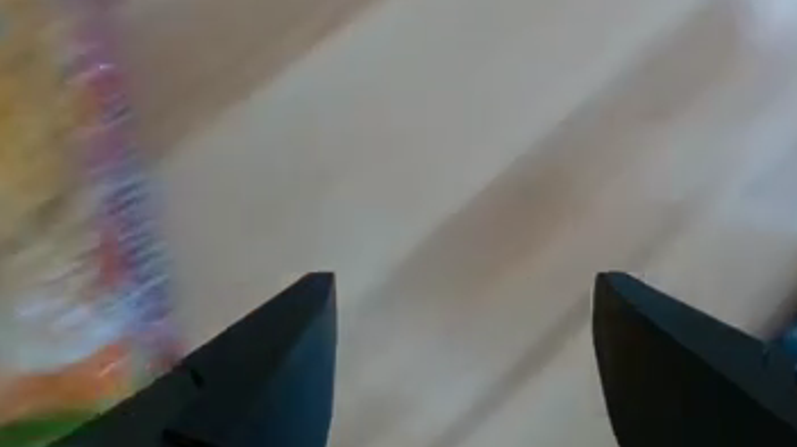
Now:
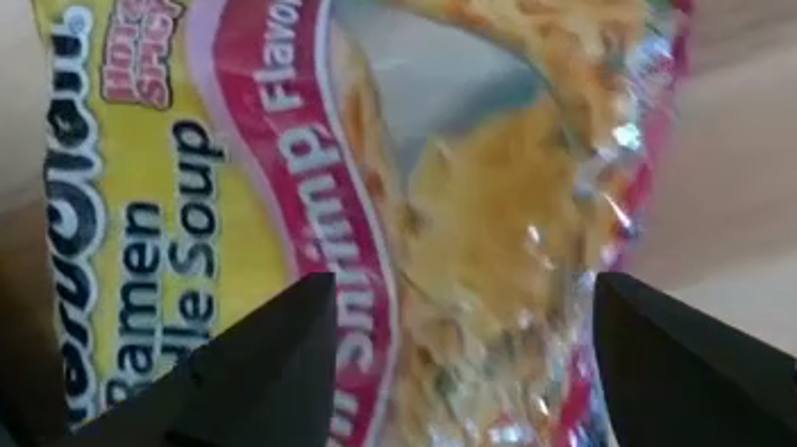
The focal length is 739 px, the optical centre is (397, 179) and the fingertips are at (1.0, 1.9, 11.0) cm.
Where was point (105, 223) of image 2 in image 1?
out of view
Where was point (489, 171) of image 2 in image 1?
out of view
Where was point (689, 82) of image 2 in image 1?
[112, 6]
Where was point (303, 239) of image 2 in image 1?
out of view
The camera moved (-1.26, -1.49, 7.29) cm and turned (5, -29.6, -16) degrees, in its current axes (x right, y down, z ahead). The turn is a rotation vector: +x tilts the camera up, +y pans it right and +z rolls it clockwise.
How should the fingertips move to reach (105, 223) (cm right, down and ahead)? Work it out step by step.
Match in image 1: out of view, so can't triangulate
Depth ≈ 11.2 cm
Right of the camera = (x - centre x) · depth / focal length = (105 - 397) · 11.2 / 739 = -4.4 cm
Down from the camera = (y - centre y) · depth / focal length = (223 - 179) · 11.2 / 739 = 0.7 cm
Offset = (right, down, depth) - fingertips = (-4.4, 0.7, 11.2) - (1.0, 1.9, 11.0) = (-5.4, -1.2, 0.2) cm
Between the fingers? no
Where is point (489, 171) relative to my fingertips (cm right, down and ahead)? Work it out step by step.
Match in image 1: out of view, so can't triangulate
Depth ≈ 10.8 cm
Right of the camera = (x - centre x) · depth / focal length = (489 - 397) · 10.8 / 739 = 1.3 cm
Down from the camera = (y - centre y) · depth / focal length = (171 - 179) · 10.8 / 739 = -0.1 cm
Offset = (right, down, depth) - fingertips = (1.3, -0.1, 10.8) - (1.0, 1.9, 11.0) = (0.3, -2.0, -0.2) cm
Between the fingers? no
